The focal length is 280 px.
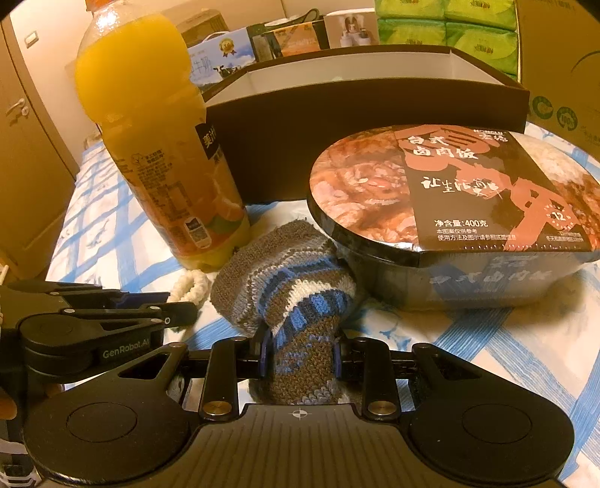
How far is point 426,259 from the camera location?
0.111 m

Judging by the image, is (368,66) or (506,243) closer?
(506,243)

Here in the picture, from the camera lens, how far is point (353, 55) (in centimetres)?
34.3

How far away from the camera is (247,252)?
0.540 feet

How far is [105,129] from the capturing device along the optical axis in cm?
15.2

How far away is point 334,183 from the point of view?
0.149 m

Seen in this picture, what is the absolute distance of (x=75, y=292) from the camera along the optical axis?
0.157 metres

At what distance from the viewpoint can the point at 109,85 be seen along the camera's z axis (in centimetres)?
12.6

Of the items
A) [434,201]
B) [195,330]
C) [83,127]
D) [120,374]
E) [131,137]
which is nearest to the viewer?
[120,374]

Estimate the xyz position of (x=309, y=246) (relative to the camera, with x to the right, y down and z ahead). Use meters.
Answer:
(0.005, -0.007, 0.149)

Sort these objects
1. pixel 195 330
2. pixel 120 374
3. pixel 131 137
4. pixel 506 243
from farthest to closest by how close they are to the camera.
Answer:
pixel 195 330 → pixel 131 137 → pixel 506 243 → pixel 120 374

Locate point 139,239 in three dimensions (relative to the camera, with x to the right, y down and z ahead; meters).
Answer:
(-0.204, -0.027, 0.319)

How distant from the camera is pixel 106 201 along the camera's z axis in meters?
0.444

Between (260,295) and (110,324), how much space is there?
8.5 centimetres

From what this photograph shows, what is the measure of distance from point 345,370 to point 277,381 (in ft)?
0.094

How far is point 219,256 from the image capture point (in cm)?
24.8

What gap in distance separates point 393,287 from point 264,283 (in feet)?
0.244

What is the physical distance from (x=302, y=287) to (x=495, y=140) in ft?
0.568

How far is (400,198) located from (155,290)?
237 mm

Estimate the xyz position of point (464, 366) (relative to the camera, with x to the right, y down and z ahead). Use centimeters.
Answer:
(5.0, 3.2, 7.0)

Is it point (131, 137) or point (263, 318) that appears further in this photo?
point (131, 137)

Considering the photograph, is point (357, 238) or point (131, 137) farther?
point (131, 137)

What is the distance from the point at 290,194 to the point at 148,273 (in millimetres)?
174
